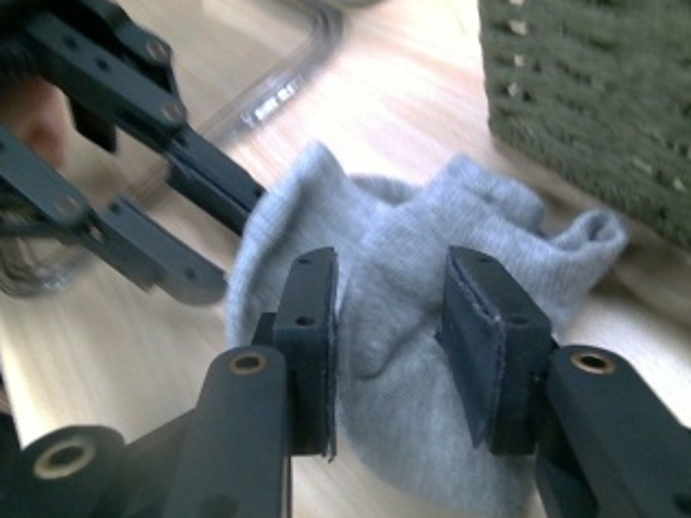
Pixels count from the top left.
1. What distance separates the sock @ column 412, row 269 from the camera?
102mm
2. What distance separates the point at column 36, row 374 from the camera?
188mm
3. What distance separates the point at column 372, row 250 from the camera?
103mm
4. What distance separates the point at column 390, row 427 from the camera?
97mm
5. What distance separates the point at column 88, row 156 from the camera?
244mm
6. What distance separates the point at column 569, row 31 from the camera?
111mm
